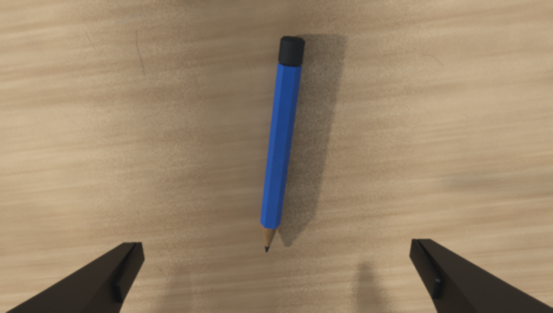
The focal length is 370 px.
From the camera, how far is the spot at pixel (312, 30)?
143 mm

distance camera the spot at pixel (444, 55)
144 mm

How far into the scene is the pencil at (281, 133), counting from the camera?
151 mm

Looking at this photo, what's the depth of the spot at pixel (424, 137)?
159 mm

